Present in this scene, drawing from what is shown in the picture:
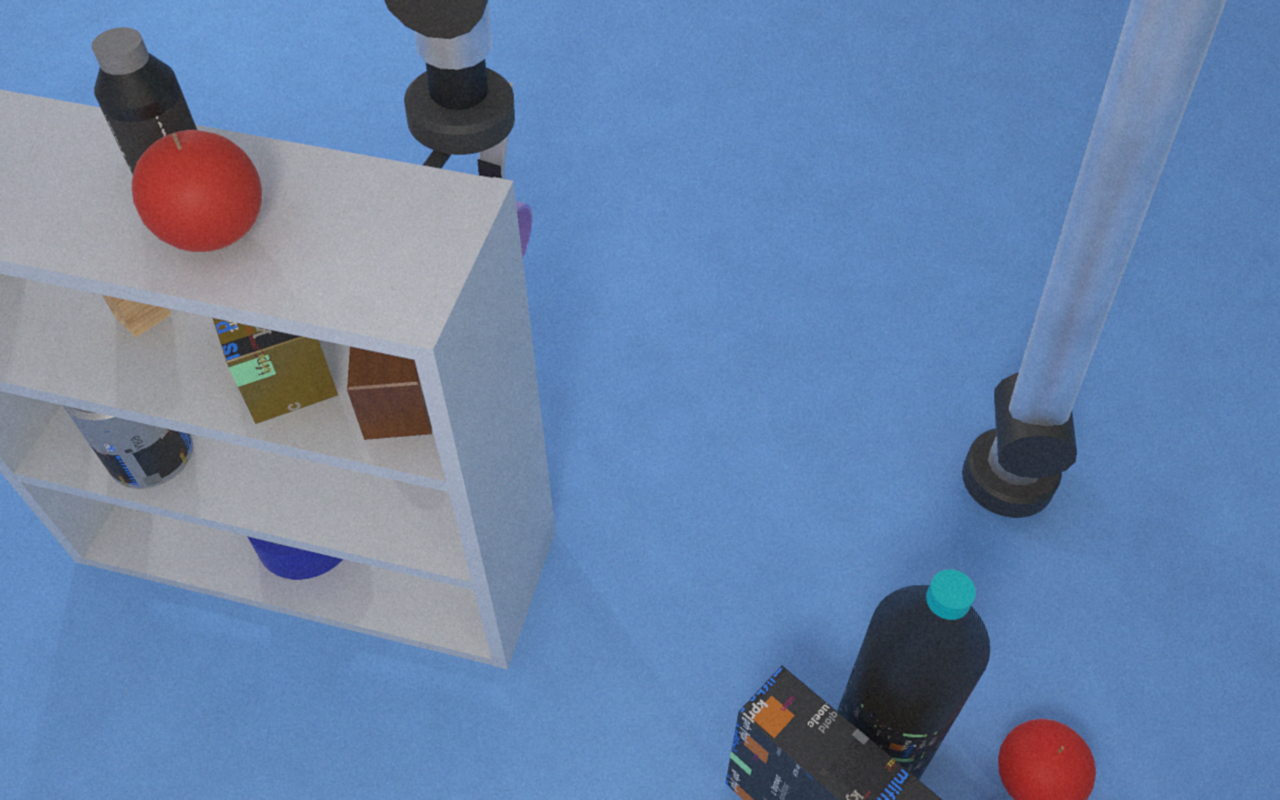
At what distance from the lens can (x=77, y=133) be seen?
0.801m

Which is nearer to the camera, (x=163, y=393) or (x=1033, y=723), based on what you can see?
(x=163, y=393)

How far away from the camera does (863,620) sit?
1092mm

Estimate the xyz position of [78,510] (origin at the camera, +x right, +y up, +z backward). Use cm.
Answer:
(-54.4, -10.7, -109.6)

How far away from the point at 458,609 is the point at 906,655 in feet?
1.512

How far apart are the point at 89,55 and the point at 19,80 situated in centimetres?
9.9

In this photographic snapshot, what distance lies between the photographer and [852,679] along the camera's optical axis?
899 mm

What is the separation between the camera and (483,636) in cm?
106.7

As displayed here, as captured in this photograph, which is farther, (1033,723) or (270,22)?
(270,22)

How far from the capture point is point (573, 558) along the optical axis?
113.3 cm

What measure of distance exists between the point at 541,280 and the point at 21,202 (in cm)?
66.9

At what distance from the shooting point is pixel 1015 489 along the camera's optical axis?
1.140 m

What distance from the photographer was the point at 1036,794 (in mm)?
939

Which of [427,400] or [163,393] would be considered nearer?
[427,400]

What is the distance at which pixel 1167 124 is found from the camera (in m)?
0.782

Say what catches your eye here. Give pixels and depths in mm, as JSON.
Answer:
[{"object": "block", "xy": [386, 395], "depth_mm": 788}]

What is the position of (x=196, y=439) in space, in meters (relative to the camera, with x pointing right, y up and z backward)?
(-0.399, -0.036, -1.016)

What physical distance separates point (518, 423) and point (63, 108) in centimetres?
40.5
